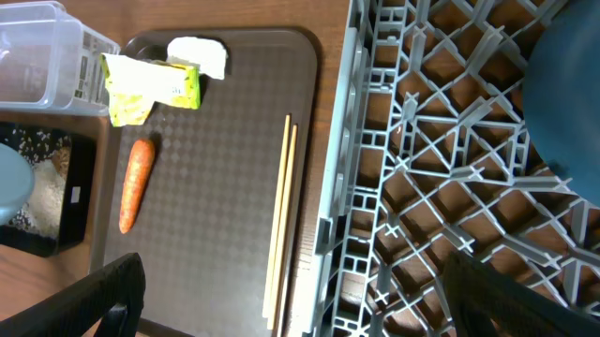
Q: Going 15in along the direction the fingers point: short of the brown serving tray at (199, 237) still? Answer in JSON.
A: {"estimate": false}
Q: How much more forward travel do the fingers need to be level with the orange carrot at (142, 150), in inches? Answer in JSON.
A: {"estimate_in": 11.7}
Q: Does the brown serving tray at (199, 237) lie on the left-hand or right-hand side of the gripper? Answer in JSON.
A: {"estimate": "left"}
